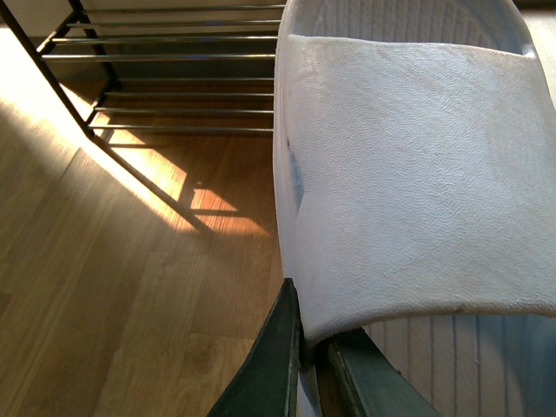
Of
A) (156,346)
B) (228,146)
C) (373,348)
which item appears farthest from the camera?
(228,146)

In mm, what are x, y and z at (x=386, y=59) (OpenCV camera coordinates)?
(29, -41, 91)

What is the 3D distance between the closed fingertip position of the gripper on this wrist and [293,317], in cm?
3.0

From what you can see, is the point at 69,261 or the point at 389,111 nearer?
the point at 389,111

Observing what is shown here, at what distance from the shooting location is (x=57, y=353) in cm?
53.8

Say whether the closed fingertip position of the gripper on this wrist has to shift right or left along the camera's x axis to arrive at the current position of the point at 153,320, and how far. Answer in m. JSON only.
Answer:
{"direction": "left", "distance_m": 0.209}

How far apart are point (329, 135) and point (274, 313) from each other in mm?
43

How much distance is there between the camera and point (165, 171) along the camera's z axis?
736mm

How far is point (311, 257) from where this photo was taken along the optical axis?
76 millimetres

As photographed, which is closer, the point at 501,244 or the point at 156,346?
the point at 501,244

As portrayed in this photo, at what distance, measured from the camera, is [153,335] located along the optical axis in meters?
0.541

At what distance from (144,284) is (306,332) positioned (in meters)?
0.581

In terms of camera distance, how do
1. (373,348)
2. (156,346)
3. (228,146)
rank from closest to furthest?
(373,348), (156,346), (228,146)

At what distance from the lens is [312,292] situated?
72mm

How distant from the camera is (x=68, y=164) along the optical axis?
30.22 inches

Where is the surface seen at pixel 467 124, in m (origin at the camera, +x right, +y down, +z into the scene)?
(0.045, -0.021, 0.082)

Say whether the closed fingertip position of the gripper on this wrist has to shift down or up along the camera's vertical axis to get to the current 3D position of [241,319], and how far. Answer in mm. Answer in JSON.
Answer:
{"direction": "down", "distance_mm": 146}

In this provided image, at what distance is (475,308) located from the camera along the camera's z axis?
6.4cm

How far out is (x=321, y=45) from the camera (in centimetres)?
9.7

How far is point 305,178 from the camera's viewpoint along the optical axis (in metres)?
0.084

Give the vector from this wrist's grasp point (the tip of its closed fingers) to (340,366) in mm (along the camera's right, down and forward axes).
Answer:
(3, 5, -38)

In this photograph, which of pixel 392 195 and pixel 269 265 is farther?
pixel 269 265

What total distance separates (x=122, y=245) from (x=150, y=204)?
97 millimetres

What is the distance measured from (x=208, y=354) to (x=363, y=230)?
1.670 ft

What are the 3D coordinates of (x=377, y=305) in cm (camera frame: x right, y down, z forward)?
(1.9, 1.8, 6.5)

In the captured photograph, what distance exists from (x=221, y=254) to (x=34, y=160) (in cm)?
52.3
